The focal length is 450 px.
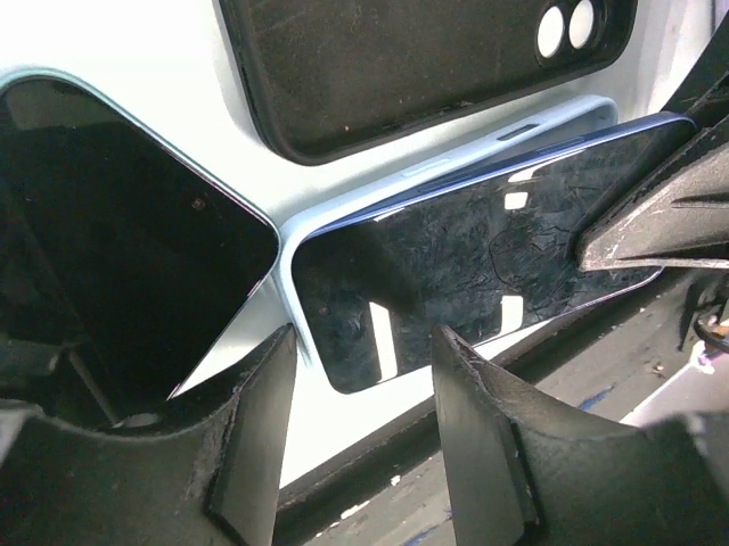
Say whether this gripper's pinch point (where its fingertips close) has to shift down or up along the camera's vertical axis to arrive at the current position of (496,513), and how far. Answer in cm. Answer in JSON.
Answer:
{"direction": "down", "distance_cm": 2.3}

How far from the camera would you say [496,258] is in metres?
0.158

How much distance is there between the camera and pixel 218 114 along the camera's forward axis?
11.2 cm

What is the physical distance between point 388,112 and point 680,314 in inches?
13.07

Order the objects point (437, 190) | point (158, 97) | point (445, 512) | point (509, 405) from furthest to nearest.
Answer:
point (445, 512), point (437, 190), point (158, 97), point (509, 405)

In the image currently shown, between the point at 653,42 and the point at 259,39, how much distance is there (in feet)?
0.610

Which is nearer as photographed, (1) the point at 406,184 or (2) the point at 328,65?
(2) the point at 328,65

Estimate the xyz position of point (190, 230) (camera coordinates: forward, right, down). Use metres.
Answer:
(0.111, -0.044, -0.012)

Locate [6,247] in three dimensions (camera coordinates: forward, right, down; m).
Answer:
(0.092, -0.076, -0.006)

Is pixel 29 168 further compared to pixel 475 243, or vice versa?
pixel 475 243

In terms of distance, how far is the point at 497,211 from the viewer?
0.149m

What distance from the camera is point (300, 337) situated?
0.481ft

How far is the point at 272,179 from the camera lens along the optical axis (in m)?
0.127

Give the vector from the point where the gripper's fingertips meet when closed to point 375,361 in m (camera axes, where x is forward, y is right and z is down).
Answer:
(0.014, 0.004, 0.013)

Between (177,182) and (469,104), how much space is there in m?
0.096

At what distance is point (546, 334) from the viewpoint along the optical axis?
0.266m

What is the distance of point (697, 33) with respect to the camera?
214mm

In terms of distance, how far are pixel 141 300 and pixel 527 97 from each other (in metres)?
0.150

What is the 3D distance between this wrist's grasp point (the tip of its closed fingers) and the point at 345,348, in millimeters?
10

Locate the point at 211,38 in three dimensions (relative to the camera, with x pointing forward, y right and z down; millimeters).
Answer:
(105, -37, -57)

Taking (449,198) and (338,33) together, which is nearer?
(338,33)

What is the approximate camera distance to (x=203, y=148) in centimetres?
11.3

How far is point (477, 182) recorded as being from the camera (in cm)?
14.1

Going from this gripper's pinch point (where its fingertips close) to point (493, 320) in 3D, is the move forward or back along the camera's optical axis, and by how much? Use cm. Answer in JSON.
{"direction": "forward", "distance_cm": 2.4}

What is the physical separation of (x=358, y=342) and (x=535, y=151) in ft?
0.290

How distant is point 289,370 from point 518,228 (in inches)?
3.56

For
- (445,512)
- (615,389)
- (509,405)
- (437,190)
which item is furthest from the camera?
(615,389)
